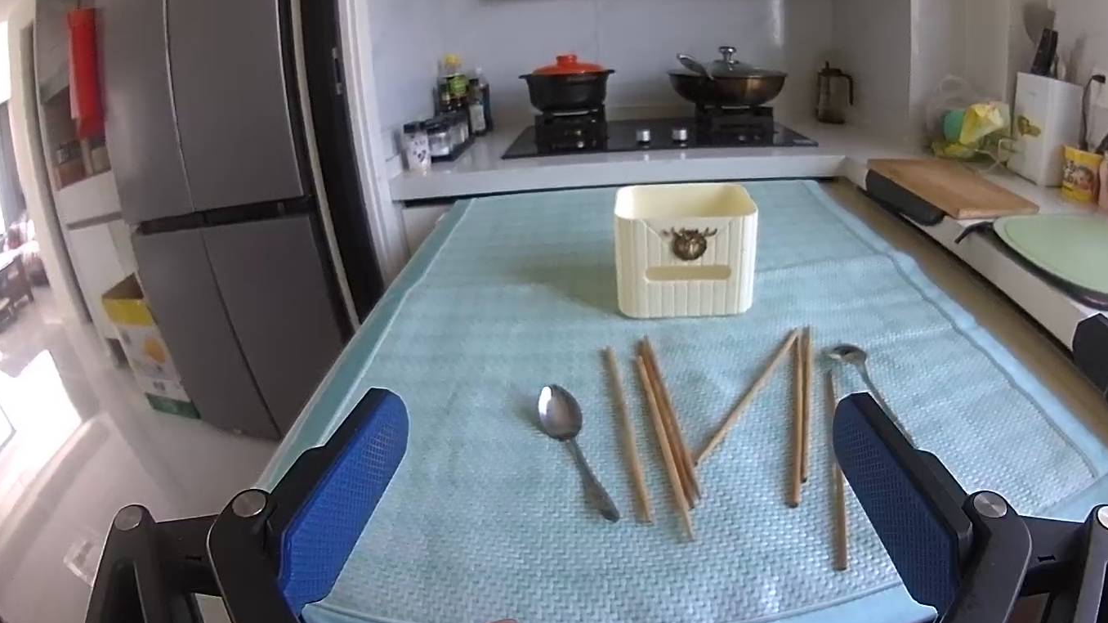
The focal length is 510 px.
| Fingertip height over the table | 23.0 cm |
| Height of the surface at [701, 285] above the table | 4.3 cm |
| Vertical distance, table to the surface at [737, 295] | 2.7 cm |
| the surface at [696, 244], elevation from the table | 9.5 cm |
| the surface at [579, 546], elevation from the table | 0.0 cm |
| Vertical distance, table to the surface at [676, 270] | 6.3 cm |
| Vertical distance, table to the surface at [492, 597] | 0.0 cm |
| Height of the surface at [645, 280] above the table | 5.1 cm |
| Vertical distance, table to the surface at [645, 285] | 4.4 cm |
